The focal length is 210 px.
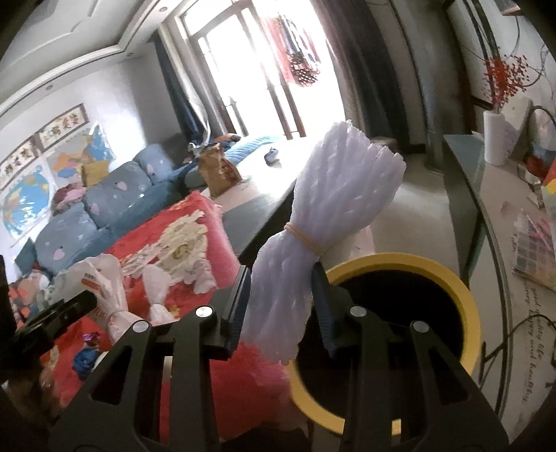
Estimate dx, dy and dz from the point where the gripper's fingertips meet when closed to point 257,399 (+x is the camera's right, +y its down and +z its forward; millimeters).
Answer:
(-22, 137, 25)

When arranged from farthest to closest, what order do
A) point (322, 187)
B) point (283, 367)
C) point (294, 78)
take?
point (294, 78) > point (283, 367) > point (322, 187)

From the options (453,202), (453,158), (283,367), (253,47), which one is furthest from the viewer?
(253,47)

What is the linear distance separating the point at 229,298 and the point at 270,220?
0.661 m

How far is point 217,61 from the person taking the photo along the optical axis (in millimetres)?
2158

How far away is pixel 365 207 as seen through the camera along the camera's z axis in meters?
0.100

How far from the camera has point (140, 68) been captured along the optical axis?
2334 millimetres

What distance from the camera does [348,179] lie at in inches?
3.91

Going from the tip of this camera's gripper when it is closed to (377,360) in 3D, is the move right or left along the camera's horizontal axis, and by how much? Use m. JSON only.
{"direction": "right", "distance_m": 0.028}

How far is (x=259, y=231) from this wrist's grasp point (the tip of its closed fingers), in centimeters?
56.6

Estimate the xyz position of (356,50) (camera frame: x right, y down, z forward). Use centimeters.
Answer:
(62.3, -136.8, 123.4)

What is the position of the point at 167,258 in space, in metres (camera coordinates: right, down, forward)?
(-0.237, 0.081, 0.411)

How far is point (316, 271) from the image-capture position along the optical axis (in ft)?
0.347

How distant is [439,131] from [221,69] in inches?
101.70

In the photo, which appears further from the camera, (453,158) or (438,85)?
(438,85)

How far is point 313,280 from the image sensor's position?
0.345 ft

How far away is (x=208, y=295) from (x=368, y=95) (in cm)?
185.0

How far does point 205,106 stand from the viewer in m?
2.463

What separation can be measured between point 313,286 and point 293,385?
0.179 meters

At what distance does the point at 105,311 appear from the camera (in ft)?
0.438

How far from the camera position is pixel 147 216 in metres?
1.839

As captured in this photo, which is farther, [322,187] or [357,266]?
[357,266]

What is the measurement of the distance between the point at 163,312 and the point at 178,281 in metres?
0.105

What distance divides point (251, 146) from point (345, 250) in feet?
4.436

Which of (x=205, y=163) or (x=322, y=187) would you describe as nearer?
(x=322, y=187)

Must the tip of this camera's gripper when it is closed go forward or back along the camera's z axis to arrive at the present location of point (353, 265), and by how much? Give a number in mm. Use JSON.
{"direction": "forward", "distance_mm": 192}

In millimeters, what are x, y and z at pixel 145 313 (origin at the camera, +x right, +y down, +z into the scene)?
(-224, 156, 287)
